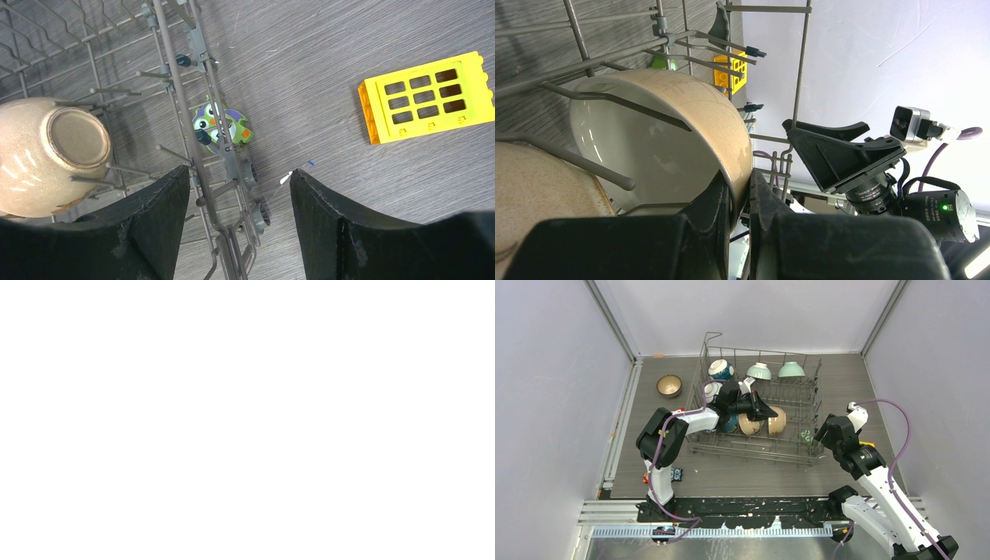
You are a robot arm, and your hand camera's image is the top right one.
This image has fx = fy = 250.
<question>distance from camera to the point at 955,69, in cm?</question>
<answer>Depth: 52.7 centimetres.</answer>
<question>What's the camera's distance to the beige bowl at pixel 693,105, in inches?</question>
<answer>Somewhere near 4.4 inches.</answer>
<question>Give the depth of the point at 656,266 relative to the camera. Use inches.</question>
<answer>1.2 inches.</answer>
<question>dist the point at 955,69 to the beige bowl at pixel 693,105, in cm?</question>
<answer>About 64.3 centimetres, straight-line.</answer>
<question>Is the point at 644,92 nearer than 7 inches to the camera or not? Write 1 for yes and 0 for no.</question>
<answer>1</answer>
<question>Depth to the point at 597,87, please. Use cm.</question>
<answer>Roughly 12.2 centimetres.</answer>
